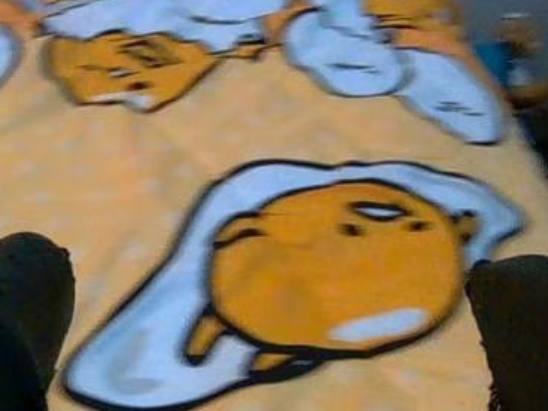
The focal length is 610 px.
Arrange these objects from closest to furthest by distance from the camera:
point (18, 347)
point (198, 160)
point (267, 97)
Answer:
point (18, 347)
point (198, 160)
point (267, 97)

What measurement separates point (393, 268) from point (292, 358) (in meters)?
0.082

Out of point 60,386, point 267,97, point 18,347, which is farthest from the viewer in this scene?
point 267,97

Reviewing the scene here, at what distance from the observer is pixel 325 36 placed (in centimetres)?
53.2

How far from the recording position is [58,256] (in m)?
0.099

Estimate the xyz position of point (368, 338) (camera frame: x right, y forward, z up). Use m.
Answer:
(0.044, 0.284, -0.062)

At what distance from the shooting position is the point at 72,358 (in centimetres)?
25.3

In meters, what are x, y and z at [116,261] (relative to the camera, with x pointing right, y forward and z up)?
(-0.077, 0.293, -0.028)

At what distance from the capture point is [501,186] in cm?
39.9

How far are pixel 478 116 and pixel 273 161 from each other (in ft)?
0.614

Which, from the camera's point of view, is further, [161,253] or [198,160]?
[198,160]

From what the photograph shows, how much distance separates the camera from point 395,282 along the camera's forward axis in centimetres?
31.3

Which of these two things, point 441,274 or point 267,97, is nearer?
point 441,274

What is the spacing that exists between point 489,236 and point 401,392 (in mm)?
128

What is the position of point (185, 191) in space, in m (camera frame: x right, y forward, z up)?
(-0.050, 0.339, 0.007)

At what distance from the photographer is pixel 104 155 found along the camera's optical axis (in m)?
0.355

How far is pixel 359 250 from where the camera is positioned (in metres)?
0.326

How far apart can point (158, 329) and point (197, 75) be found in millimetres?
234

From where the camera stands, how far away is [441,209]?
1.198 ft

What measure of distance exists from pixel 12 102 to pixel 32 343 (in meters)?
0.346

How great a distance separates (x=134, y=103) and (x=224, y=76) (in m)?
0.077

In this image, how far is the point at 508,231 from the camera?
1.192ft
